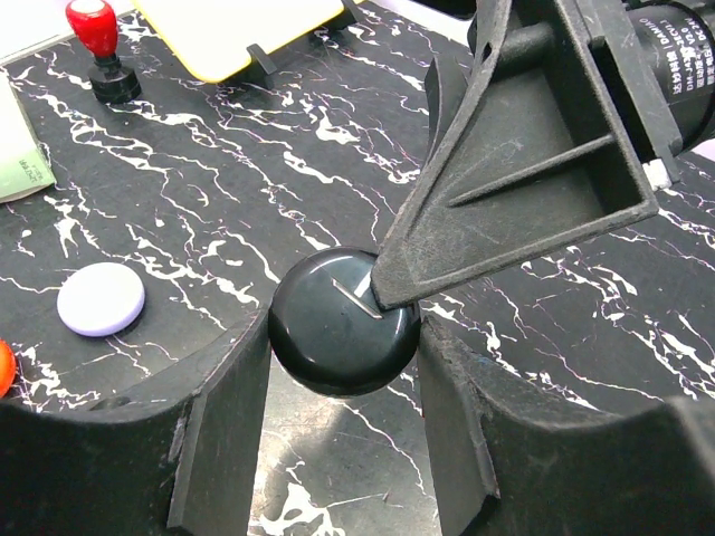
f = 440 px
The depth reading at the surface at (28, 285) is 28.6 centimetres.
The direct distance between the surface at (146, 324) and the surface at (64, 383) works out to 5.5 centimetres.
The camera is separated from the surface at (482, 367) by 9.7 centimetres.
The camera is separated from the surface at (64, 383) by 25.3 centimetres.
